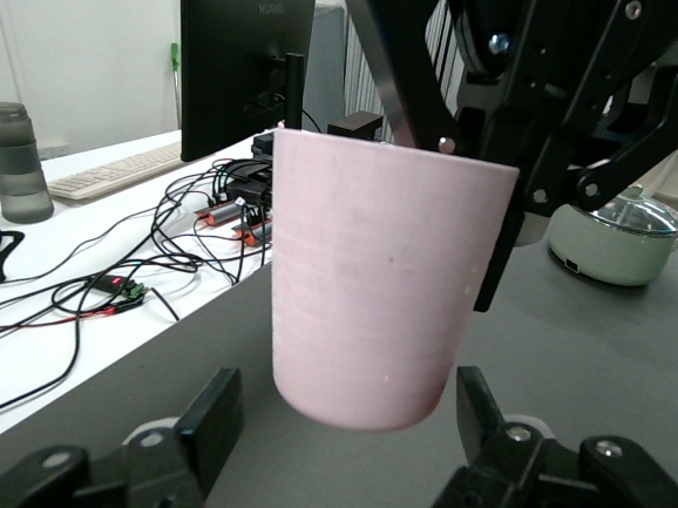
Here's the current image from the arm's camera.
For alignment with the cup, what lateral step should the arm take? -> right 1.0 cm
